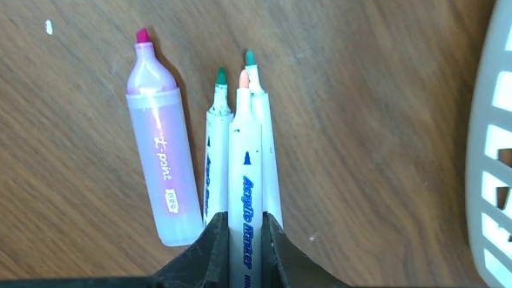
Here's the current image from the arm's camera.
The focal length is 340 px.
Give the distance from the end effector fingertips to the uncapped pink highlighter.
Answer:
4.7 cm.
